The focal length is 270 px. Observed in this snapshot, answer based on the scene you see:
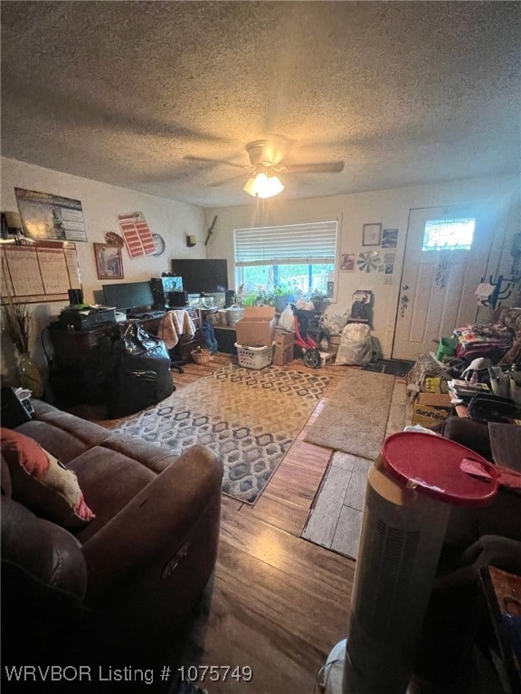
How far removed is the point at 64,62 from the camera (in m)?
1.30

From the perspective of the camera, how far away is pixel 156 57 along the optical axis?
4.18 ft

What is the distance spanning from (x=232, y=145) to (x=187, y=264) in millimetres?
2312

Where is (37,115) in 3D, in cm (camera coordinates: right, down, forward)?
(-143, -149, 176)

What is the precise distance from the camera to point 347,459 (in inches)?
78.4

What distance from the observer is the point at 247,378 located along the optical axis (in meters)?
3.40

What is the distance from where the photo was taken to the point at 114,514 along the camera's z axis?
3.49 ft

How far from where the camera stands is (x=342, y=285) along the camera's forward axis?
4.10 meters

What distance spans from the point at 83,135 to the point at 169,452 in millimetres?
2358

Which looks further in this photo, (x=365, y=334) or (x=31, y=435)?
(x=365, y=334)

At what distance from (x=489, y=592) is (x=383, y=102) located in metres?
2.26

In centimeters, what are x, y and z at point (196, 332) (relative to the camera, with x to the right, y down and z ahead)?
(-94, -21, 405)

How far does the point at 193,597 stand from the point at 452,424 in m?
1.40

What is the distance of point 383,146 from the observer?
2264mm

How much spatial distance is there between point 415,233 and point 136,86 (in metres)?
3.38

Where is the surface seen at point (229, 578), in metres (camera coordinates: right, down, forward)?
(-0.14, 1.05, 1.25)

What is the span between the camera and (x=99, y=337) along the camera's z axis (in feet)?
9.19

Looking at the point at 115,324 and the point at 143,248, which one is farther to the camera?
the point at 143,248

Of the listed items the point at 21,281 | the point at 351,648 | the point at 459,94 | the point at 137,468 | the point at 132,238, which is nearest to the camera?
the point at 351,648

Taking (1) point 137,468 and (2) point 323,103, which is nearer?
(1) point 137,468

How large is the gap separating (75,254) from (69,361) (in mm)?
1224

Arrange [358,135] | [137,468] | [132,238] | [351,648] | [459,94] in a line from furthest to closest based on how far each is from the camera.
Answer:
1. [132,238]
2. [358,135]
3. [459,94]
4. [137,468]
5. [351,648]

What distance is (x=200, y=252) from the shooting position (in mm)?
4805
